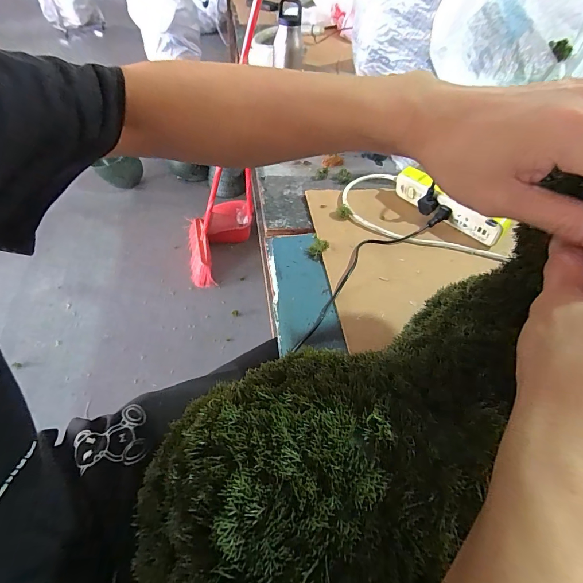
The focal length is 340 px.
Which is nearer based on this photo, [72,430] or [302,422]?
[302,422]

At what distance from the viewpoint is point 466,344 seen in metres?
0.254

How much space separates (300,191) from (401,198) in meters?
0.196

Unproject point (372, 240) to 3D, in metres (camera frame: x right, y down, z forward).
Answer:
(0.136, -0.086, 0.575)

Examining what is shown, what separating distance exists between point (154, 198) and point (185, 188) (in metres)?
0.179

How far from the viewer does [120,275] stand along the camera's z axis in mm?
1487

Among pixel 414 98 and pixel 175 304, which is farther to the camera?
pixel 175 304

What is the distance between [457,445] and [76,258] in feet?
5.778

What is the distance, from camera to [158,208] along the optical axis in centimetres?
179.6

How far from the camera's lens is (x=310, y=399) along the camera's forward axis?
22.7 centimetres

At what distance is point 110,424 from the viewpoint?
435mm

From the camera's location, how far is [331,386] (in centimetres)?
23.4

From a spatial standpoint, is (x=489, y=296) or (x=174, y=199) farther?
(x=174, y=199)

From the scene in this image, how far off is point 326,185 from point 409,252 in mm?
229

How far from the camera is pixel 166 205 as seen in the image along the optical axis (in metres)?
1.805

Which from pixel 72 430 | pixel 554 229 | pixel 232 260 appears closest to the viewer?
pixel 554 229

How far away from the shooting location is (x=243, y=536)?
0.610ft

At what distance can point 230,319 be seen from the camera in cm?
137.6

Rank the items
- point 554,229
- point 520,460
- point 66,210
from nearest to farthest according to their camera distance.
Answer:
point 520,460
point 554,229
point 66,210

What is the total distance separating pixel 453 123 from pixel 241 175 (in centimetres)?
173.9

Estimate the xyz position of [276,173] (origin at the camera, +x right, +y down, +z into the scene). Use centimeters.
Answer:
(-3.2, -24.6, 71.2)

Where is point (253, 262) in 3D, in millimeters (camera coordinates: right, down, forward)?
(-172, -133, 1568)

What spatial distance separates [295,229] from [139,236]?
4.317 ft
